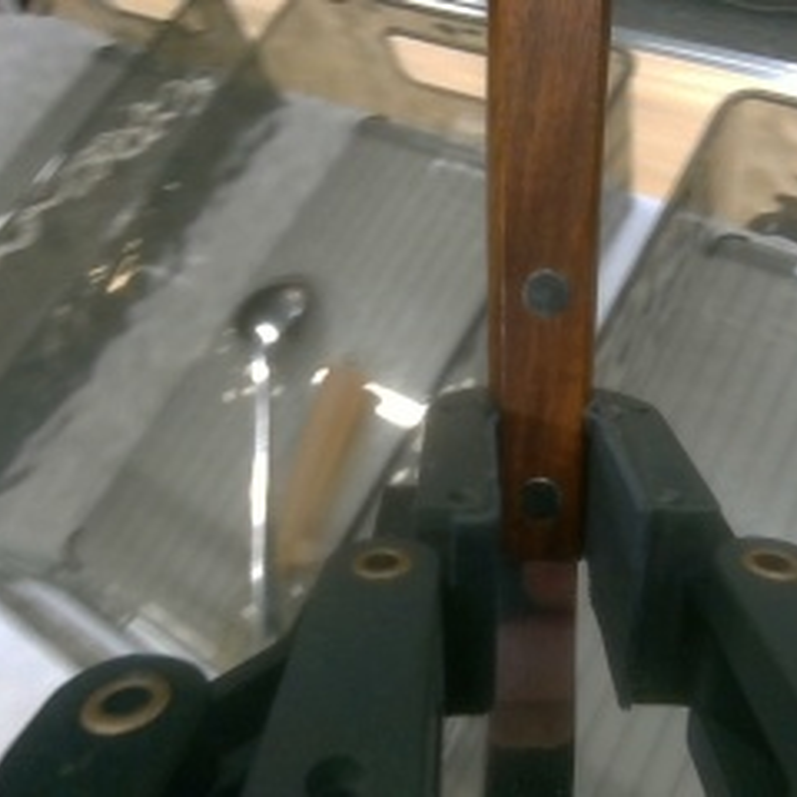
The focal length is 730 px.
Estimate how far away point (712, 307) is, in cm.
28.9
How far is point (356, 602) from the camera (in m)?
0.063
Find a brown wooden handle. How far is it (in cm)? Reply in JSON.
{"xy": [549, 34], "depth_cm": 7.5}
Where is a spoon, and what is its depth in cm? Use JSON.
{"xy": [270, 310], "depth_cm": 33.4}
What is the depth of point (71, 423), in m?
0.288
